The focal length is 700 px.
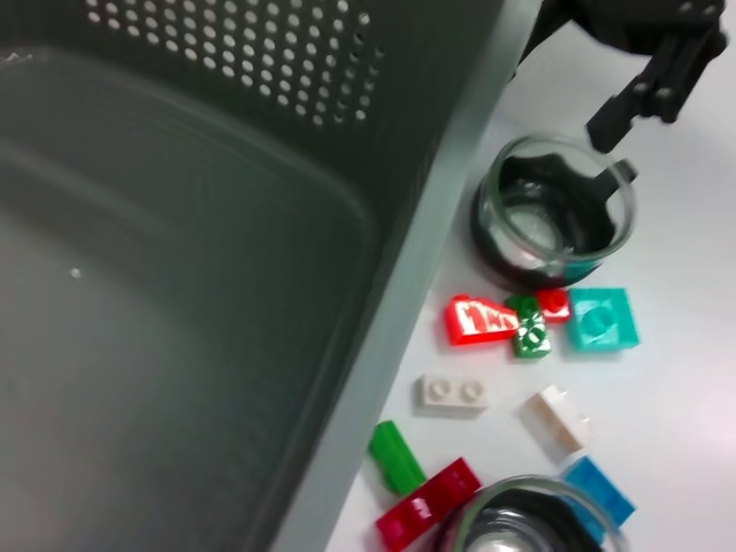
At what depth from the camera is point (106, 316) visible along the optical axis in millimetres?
323

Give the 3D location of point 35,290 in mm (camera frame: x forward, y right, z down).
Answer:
(322, -148, 4)

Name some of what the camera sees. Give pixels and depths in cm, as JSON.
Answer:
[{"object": "white block", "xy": [451, 391], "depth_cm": 32.9}]

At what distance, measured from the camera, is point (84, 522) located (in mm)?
287

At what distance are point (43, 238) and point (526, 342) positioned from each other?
0.238 metres

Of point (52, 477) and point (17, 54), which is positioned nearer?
point (52, 477)

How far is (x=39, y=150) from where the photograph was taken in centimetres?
35.1

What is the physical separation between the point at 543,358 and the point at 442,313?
0.056 m

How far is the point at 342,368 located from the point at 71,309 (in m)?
0.126

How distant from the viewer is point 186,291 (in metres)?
0.334

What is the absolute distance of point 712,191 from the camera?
42.4 centimetres

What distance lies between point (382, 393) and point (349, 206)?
0.208 metres

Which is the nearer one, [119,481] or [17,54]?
[119,481]

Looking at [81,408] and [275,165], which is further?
[275,165]

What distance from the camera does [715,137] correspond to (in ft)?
1.451

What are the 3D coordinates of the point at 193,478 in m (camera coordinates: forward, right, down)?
(0.300, -0.071, 0.084)

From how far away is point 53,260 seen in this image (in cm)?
32.9

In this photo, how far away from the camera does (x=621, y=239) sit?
340 mm
